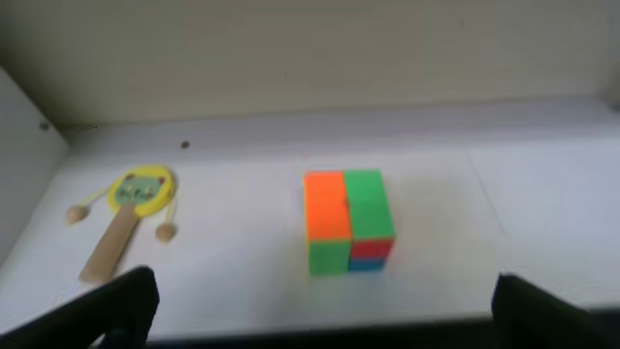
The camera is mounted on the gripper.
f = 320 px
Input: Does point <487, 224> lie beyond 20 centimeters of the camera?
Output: Yes
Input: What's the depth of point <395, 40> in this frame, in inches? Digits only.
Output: 11.2
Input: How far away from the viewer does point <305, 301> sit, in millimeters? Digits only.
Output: 212
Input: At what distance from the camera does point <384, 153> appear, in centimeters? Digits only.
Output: 30.2
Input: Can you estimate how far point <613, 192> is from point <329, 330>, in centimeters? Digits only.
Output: 27.2
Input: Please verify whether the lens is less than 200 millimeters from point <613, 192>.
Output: No
